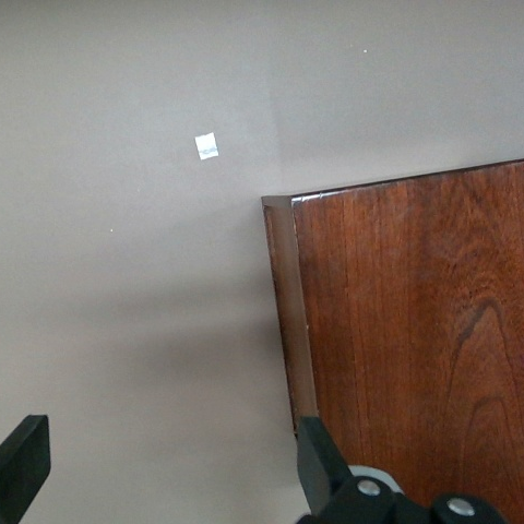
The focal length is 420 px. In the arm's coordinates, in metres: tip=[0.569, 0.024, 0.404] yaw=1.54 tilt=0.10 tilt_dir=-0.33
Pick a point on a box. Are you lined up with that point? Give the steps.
Box: at (427, 326)
Going straight down, the gripper lands at: (201, 260)
Gap right in the image ≈ 0.196 m
Gap up in the image ≈ -0.026 m
Image right, in the arm's axes = (cos(yaw), sin(yaw)) = (cos(1.54), sin(1.54)) = (0.031, 1.000)
Image up, in the arm's axes = (-sin(yaw), cos(yaw)) = (-1.000, 0.031)
Move = gap right * image right + gap up * image up = 0.196 * (0.031, 1.000) + (-0.026) * (-1.000, 0.031) = (0.032, 0.195) m
Goal = tip + move = (0.569, 0.024) + (0.032, 0.195) = (0.601, 0.219) m
Distance to move = sqrt(0.032^2 + 0.195^2) = 0.198 m
Lined up (within 0.02 m)? 0.198 >= 0.02, so no
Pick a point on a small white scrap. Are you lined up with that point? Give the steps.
Small white scrap: at (206, 146)
Going straight down, the gripper lands at: (201, 260)
Gap right in the image ≈ 0.008 m
Gap up in the image ≈ 0.143 m
Image right, in the arm's axes = (cos(yaw), sin(yaw)) = (cos(1.54), sin(1.54)) = (0.031, 1.000)
Image up, in the arm's axes = (-sin(yaw), cos(yaw)) = (-1.000, 0.031)
Move = gap right * image right + gap up * image up = 0.008 * (0.031, 1.000) + 0.143 * (-1.000, 0.031) = (-0.143, 0.012) m
Goal = tip + move = (0.569, 0.024) + (-0.143, 0.012) = (0.426, 0.036) m
Distance to move = sqrt((-0.143)^2 + 0.012^2) = 0.144 m
Lined up (within 0.02 m)? 0.144 >= 0.02, so no
